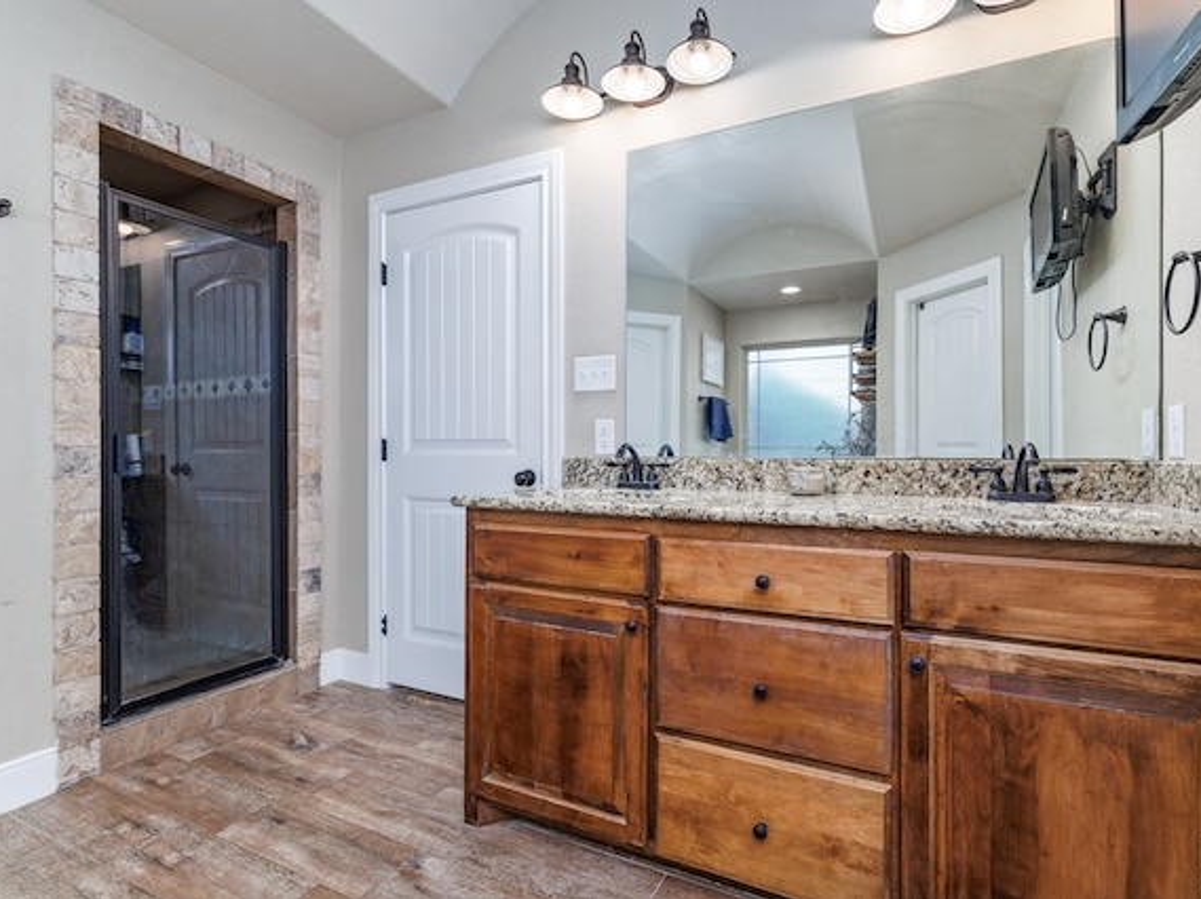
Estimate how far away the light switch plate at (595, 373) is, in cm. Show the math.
Endpoints: (573, 373), (617, 373)
True size ≈ 16.4 cm
Apparent size = 617 - 573 = 44 px
Focal length ≈ 600 px
Distance from the camera = focal length × true size / apparent size = 600 × 16.4 / 44 = 223.6 cm
